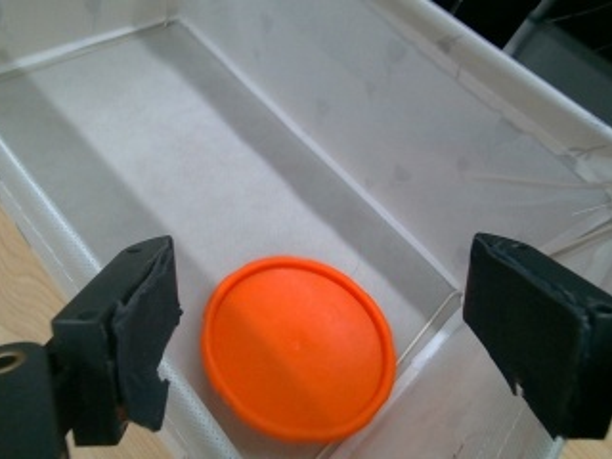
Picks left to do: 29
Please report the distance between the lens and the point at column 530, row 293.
~7.8 cm.
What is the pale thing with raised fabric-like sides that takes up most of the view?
It looks like an open, whitish fabric storage bin or box.
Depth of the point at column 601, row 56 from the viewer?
~139.1 cm.
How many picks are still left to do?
There are 29 picks left to do.
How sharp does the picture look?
Slightly soft and grainy
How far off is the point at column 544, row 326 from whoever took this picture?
~7.5 cm.
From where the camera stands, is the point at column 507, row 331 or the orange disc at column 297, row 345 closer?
The point at column 507, row 331.
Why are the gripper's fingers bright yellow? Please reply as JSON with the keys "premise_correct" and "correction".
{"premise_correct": false, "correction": "The gripper's fingers are black, not bright yellow."}
